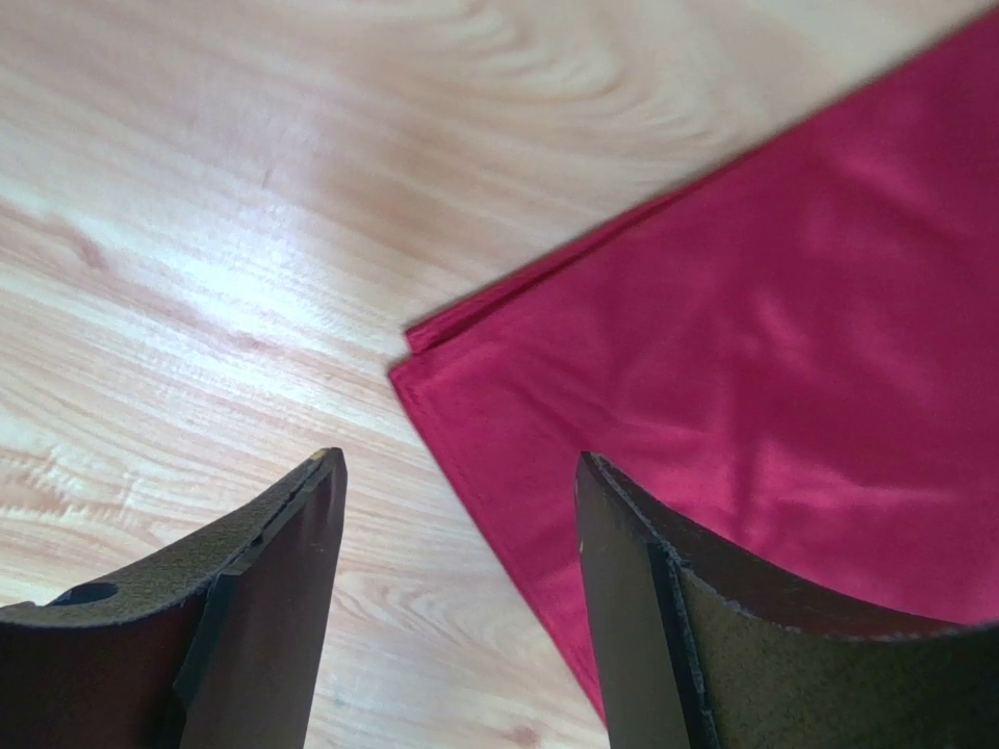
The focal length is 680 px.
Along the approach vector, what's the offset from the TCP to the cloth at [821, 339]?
9.3 centimeters
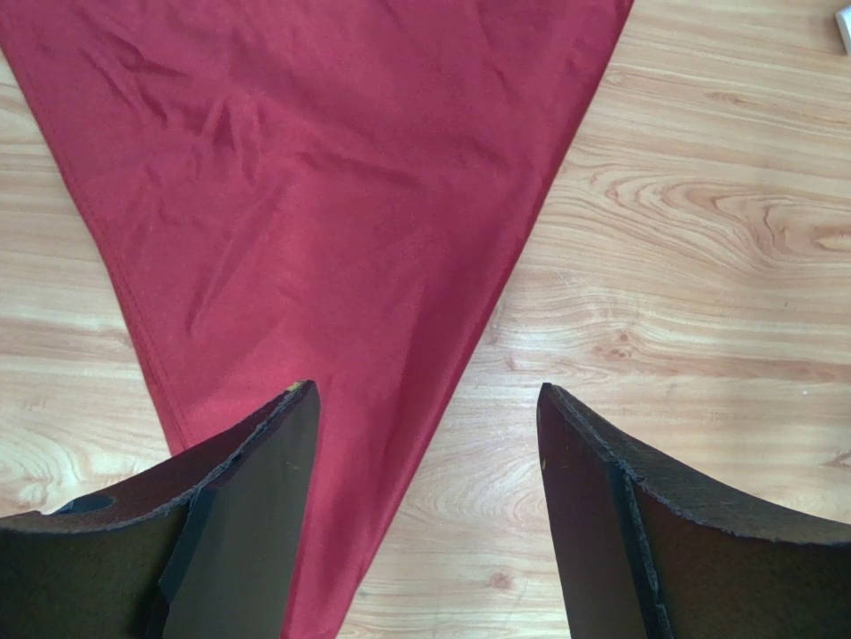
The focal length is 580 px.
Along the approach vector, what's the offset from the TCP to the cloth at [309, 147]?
21.0 centimeters
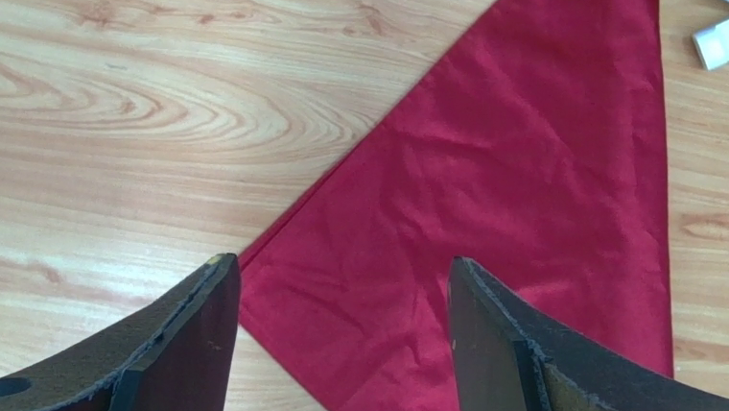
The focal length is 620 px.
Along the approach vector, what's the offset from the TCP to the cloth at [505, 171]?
21.8 centimeters
